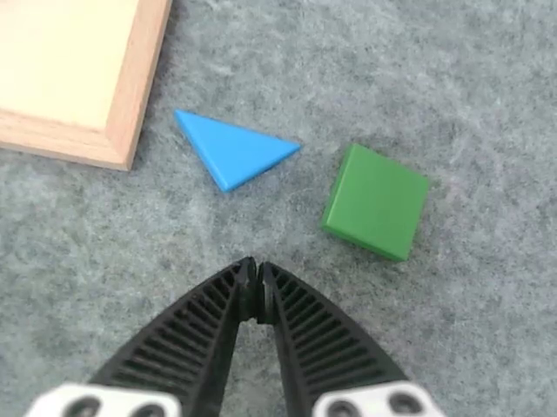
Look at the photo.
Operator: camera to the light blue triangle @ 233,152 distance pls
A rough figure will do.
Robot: 14 centimeters.
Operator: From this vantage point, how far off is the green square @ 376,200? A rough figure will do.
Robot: 15 centimeters.
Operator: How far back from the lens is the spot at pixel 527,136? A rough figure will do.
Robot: 19 centimeters.
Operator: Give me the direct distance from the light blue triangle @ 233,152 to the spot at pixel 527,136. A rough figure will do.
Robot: 14 centimeters.
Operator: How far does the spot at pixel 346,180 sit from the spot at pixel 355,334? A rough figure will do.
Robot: 7 centimeters.
